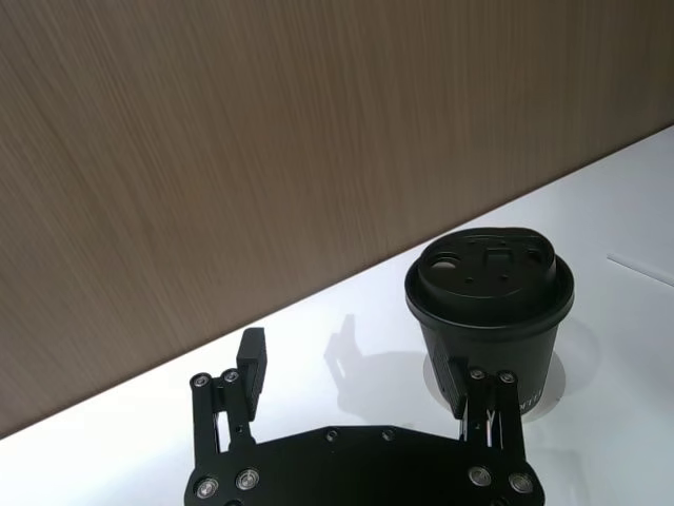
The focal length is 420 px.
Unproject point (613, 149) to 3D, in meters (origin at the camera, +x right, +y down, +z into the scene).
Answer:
(0.370, -0.146, 0.551)

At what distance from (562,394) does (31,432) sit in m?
0.42

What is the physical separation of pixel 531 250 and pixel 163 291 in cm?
29.2

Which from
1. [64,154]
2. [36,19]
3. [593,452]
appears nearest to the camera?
[593,452]

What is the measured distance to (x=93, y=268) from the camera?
0.33 m

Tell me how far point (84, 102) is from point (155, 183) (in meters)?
0.07

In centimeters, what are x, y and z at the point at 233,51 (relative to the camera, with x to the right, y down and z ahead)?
(-7.6, -15.1, 30.2)

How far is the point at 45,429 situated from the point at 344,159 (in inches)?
13.77

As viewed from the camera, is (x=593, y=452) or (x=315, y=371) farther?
(x=315, y=371)

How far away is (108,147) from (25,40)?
73mm

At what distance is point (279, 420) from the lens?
0.30 metres

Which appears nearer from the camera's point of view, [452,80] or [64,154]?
[64,154]

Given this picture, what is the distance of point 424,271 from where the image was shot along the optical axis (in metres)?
0.22

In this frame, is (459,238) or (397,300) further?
(397,300)

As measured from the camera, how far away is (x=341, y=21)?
1.071 feet

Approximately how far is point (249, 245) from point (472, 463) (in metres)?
0.31

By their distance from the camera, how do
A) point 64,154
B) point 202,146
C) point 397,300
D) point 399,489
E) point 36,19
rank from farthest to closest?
point 397,300, point 202,146, point 64,154, point 36,19, point 399,489

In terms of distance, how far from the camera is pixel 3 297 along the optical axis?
1.000ft

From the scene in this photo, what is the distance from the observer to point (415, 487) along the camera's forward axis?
9.3 centimetres

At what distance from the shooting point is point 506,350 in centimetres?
18.9

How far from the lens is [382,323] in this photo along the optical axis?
0.37 meters

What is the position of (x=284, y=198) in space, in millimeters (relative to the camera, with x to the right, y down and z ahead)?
(-47, -53, 372)

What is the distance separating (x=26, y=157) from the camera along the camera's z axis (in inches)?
10.81
